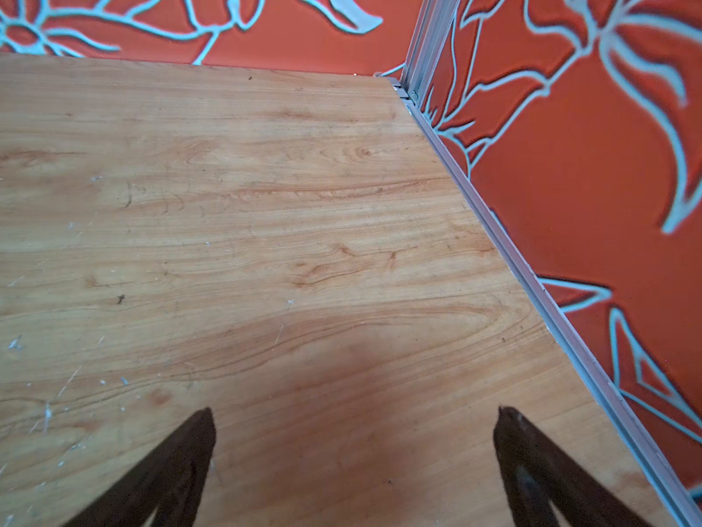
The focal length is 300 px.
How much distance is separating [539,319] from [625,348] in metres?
0.092

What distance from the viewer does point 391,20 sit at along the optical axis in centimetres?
40.0

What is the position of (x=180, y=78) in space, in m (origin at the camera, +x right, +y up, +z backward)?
(-0.185, 0.188, -0.320)

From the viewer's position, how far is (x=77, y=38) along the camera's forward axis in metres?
0.322

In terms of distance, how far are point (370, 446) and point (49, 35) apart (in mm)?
484

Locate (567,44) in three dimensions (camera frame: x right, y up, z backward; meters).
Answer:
(0.193, 0.182, -0.255)

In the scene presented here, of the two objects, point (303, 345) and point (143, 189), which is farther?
point (143, 189)

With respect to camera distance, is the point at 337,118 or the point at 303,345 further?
the point at 337,118

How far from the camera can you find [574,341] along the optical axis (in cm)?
27.6

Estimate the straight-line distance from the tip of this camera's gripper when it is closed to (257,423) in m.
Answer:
0.087

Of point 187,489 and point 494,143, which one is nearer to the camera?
point 187,489

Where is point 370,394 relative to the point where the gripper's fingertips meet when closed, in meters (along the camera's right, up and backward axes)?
(0.010, -0.024, -0.082)

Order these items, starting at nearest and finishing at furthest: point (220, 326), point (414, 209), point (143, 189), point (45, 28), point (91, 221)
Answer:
point (220, 326) → point (91, 221) → point (143, 189) → point (414, 209) → point (45, 28)

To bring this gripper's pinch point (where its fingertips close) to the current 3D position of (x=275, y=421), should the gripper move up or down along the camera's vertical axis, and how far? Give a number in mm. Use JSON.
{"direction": "down", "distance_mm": 30}

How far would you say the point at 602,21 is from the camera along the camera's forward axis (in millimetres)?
229

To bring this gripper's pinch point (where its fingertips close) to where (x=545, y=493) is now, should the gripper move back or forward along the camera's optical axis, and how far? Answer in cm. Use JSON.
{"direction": "back", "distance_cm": 1.9}

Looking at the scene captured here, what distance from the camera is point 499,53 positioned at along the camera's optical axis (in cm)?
32.0

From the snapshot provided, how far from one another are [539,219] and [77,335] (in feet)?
1.243

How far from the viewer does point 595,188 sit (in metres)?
0.248

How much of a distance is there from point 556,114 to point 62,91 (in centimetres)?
46.0

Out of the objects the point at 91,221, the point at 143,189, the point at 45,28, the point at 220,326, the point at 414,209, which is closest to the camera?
the point at 220,326

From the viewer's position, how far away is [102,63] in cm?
30.9

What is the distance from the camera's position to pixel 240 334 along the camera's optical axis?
0.599 ft

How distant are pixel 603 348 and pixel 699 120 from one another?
0.177 metres

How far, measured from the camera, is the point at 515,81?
12.03 inches

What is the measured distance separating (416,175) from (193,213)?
0.210m

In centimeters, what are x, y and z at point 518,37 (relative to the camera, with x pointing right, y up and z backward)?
(17.3, 21.8, -29.7)
